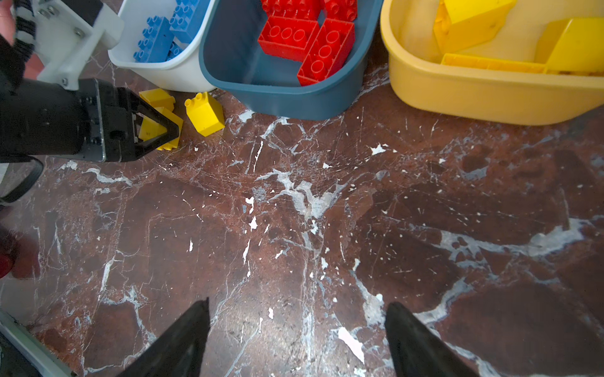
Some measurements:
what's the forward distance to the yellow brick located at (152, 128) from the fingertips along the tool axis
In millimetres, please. 206
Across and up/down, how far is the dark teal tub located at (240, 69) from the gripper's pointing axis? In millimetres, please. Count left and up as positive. [66, 94]
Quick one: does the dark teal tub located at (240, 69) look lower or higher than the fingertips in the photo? higher
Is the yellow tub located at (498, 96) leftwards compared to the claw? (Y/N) N
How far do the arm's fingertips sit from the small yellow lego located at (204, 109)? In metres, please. 0.231
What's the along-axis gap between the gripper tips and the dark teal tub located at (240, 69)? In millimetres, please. 217
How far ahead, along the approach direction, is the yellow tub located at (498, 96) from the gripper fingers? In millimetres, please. 87
